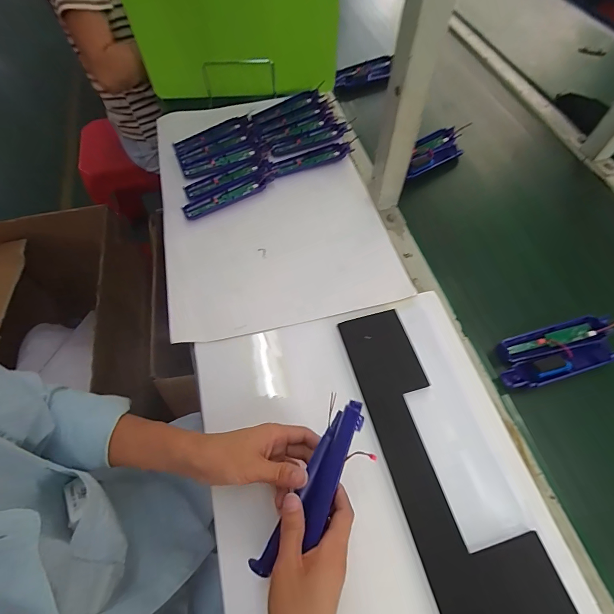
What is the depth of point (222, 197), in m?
0.605
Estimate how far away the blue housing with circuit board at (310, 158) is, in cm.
65.7
